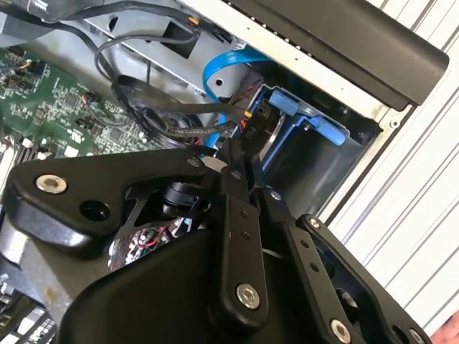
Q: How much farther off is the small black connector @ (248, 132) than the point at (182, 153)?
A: 50 mm more distance.
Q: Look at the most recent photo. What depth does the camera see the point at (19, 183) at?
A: Roughly 67 mm.
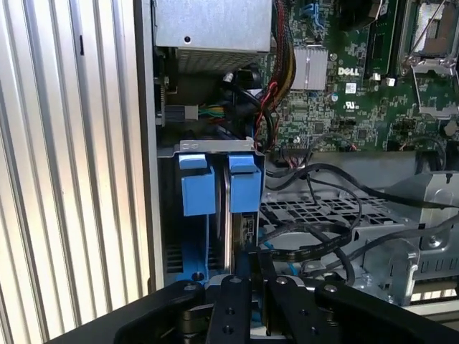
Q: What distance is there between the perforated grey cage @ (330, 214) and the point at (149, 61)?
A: Roughly 247 mm.
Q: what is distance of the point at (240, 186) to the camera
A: Approximately 181 mm.
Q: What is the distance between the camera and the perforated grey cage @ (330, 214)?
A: Around 310 mm.
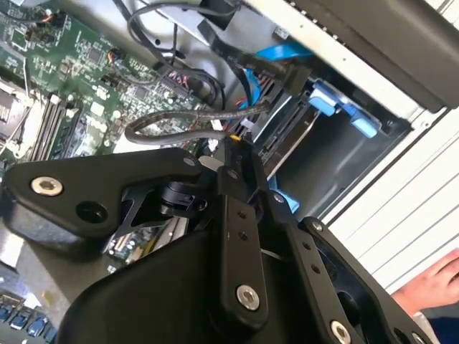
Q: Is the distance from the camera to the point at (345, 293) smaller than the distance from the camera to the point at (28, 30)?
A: yep
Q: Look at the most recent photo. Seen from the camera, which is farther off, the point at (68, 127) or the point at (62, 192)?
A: The point at (68, 127) is the farther one.
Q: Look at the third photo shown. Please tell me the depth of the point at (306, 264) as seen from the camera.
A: 84 mm, roughly.
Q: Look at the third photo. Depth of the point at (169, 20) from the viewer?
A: 290 mm, roughly.
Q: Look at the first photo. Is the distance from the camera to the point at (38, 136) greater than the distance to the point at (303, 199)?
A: yep
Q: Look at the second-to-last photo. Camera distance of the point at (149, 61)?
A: The depth is 143 mm.
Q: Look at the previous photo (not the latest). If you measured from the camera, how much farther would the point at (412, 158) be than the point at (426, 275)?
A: Around 68 mm deeper.
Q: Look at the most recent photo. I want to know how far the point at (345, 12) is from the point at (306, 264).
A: 121 mm
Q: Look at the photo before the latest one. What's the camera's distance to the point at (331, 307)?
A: It's 91 mm away.
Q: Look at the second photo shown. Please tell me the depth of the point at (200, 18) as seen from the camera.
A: Close to 145 mm.
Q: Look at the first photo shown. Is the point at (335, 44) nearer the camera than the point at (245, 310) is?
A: nope
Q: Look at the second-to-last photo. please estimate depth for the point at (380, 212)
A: 315 mm.
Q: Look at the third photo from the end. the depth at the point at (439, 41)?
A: Roughly 280 mm.
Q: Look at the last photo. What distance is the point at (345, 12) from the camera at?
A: Around 136 mm.
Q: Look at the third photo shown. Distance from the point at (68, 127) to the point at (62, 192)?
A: About 301 mm apart.
